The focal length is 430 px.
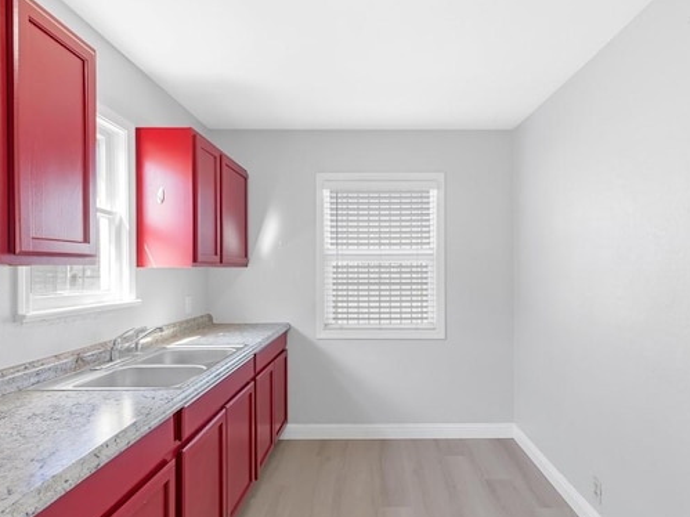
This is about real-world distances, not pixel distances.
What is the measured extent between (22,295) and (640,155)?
266cm

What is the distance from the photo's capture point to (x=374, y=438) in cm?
356

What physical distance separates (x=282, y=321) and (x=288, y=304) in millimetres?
148

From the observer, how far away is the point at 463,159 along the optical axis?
364cm

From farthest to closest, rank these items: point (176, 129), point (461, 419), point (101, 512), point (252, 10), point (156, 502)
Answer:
point (461, 419), point (176, 129), point (252, 10), point (156, 502), point (101, 512)

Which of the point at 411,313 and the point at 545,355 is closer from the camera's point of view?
the point at 545,355

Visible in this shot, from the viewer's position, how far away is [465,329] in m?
3.59

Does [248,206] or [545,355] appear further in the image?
[248,206]

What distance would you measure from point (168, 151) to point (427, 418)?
9.20ft

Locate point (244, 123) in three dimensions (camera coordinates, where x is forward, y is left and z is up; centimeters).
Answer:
(358, 82, 110)

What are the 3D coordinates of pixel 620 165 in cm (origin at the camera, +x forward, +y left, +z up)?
(205, -135, 46)

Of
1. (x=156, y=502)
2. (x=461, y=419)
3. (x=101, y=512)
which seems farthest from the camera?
(x=461, y=419)

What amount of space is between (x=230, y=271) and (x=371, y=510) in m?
2.13

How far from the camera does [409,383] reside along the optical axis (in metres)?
3.60

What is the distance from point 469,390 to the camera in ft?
11.7

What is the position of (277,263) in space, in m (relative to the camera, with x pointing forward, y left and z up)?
(3.68, 0.57, -0.04)

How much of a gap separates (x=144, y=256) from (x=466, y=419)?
2773mm

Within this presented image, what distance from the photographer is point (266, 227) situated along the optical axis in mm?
3692

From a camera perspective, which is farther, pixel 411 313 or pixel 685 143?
pixel 411 313

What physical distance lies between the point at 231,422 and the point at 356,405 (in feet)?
5.31

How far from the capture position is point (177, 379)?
2.21 metres

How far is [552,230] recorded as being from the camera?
281 centimetres

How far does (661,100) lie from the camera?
1763 mm
